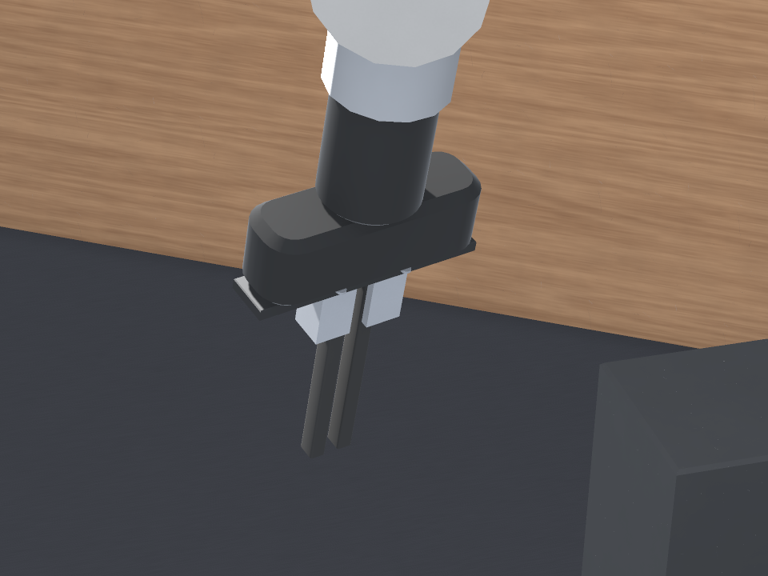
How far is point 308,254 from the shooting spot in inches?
42.81

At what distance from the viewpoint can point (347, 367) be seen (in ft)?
3.882

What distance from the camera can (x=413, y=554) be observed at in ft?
10.874

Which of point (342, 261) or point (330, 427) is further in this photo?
point (330, 427)

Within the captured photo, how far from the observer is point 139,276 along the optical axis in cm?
388.7

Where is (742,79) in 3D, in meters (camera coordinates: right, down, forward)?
(0.492, -0.286, 3.526)

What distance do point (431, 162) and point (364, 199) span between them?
0.061 meters

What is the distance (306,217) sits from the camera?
3.599ft

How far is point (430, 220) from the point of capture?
1.119 m

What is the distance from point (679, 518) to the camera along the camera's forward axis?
2.433 metres

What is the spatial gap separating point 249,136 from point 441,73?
2761mm

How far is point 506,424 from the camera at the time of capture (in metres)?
3.576

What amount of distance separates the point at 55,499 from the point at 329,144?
2.373 m

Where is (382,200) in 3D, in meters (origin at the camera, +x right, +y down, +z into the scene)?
(-0.001, -0.037, 1.086)

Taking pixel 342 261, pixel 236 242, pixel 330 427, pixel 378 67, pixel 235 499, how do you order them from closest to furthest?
pixel 378 67, pixel 342 261, pixel 330 427, pixel 235 499, pixel 236 242

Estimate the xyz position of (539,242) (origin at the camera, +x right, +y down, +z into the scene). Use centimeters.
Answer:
(22.7, -6.7, 374.5)

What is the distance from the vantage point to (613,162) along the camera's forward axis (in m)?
3.646

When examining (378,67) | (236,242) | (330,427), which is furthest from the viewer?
(236,242)

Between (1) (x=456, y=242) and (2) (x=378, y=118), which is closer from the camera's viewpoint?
(2) (x=378, y=118)

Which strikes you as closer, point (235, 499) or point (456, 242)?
point (456, 242)

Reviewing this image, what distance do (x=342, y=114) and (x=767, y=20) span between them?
97.71 inches

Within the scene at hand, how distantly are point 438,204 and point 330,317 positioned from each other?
71 millimetres

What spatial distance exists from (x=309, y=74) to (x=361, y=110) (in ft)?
8.770
